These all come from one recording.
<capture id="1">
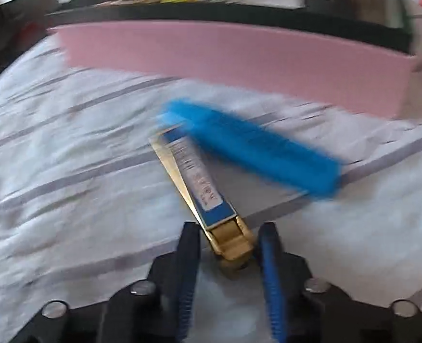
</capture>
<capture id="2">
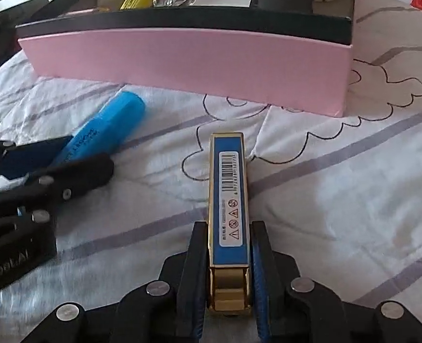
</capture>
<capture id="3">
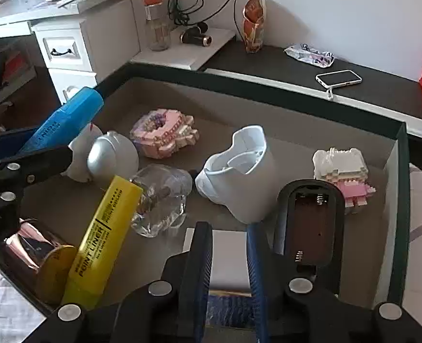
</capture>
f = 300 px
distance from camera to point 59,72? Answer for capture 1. The distance from the camera to point 59,72 is 0.243 m.
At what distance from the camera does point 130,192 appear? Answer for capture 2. The distance between the lens and point 130,192 is 0.145 m.
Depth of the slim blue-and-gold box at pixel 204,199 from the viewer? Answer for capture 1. Seen from the camera, the slim blue-and-gold box at pixel 204,199 lies at a depth of 0.117 m.
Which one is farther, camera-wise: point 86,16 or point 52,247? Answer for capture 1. Between point 86,16 and point 52,247, the greater distance from the camera belongs to point 86,16.
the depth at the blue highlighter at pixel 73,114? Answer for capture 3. Looking through the camera, the blue highlighter at pixel 73,114 is about 0.179 m away.
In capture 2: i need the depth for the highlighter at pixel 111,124 The depth of the highlighter at pixel 111,124 is 0.161 m.
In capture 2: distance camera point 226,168 The distance between the lens and point 226,168 is 0.122 m.
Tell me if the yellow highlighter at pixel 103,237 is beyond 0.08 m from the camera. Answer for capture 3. Yes.
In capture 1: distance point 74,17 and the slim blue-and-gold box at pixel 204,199 The straight-line distance between point 74,17 and the slim blue-and-gold box at pixel 204,199 is 0.189 m.
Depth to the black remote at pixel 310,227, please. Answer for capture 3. Relative to the camera, the black remote at pixel 310,227 sits at a depth of 0.171 m.
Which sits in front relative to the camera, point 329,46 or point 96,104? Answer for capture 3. Checking point 329,46 against point 96,104, the one with less depth is point 96,104.
